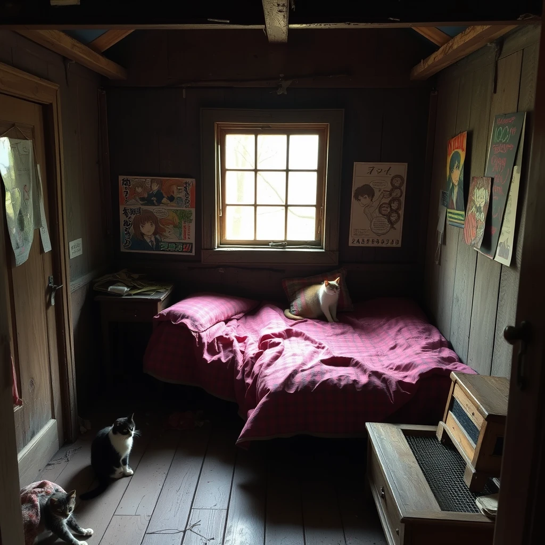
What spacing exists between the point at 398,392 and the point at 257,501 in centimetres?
86

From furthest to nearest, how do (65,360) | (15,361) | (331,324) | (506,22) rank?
(331,324) > (65,360) > (15,361) > (506,22)

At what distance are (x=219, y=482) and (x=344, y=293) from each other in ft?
5.44

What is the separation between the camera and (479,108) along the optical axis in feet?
8.75

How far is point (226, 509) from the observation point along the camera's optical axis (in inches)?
90.6

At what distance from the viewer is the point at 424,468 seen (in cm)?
203

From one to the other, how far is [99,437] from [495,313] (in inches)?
81.0

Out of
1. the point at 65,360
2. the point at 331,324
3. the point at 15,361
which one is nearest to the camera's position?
the point at 15,361

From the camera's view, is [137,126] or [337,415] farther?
[137,126]

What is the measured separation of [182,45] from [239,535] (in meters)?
3.07

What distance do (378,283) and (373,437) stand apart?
5.61 ft

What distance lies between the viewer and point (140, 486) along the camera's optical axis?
2.47 m

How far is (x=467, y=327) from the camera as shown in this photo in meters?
2.78

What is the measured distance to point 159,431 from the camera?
2.98m

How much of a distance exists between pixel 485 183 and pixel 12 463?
231 centimetres

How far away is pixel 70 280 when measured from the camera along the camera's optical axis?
303 cm

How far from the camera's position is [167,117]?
11.8 ft

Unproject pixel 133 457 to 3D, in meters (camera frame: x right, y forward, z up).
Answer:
(-0.76, 2.72, -1.01)

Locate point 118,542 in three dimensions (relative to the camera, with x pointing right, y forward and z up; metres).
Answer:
(-0.65, 2.08, -1.13)

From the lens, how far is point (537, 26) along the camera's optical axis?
2.01 m

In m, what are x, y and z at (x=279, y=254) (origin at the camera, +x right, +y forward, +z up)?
(0.05, 3.73, 0.14)

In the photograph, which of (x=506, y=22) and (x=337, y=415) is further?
(x=337, y=415)

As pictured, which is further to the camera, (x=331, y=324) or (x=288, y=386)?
(x=331, y=324)
